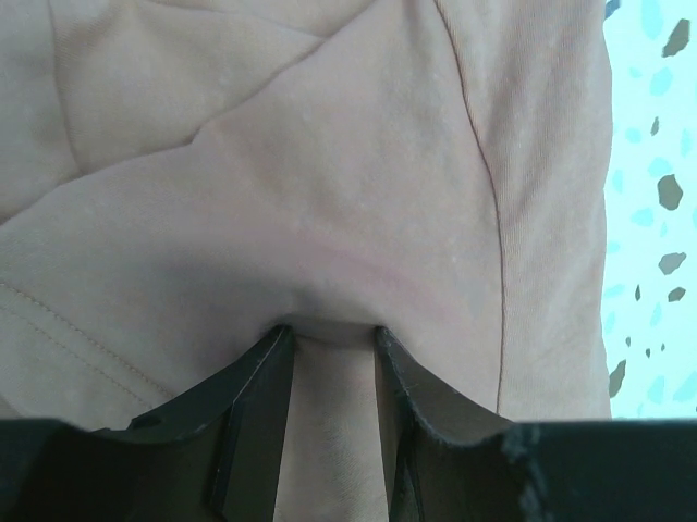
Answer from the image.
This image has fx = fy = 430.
forward reach from fingertips to the cloth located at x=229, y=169: 31 mm
required lateral move for the cloth: Left
